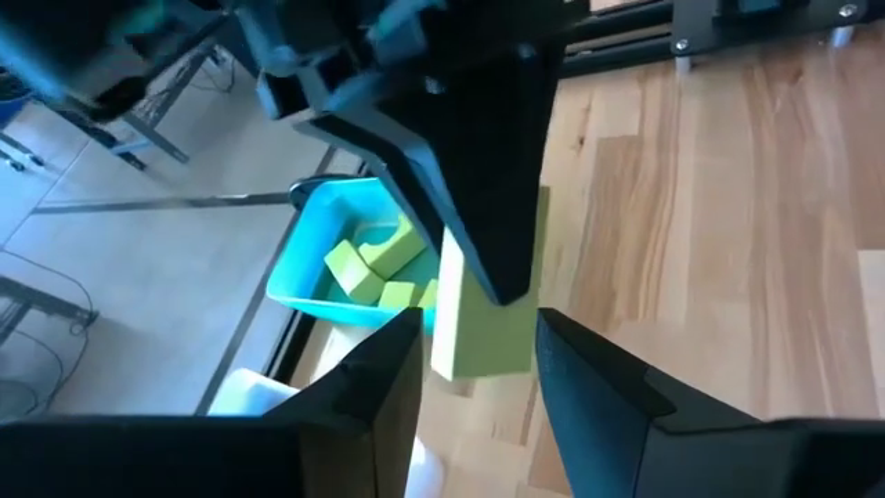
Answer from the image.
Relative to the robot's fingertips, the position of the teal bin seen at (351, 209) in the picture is higher.
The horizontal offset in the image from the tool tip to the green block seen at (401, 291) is 47 mm left.
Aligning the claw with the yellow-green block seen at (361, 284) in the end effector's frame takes 86 mm left and 106 mm down.
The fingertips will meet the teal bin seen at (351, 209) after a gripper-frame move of 106 mm left, 58 mm down and 343 mm forward.
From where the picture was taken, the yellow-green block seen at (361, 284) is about 397 mm away.
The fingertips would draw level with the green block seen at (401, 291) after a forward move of 237 mm.
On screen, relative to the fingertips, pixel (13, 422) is lower.
